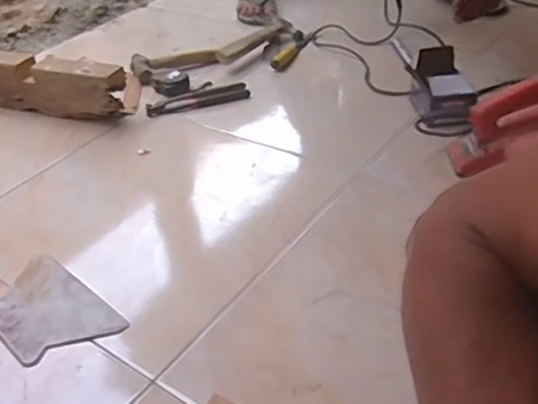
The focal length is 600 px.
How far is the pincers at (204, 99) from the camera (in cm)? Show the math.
Endpoints: (145, 108), (248, 89)
Physical size ≈ 21.7 cm
Size in pixels = sqrt((248 - 145)^2 + (108 - 89)^2) = 105 px
Distance = focal length * physical size / size in pixels = 600 * 21.7 / 105 = 124.0 cm
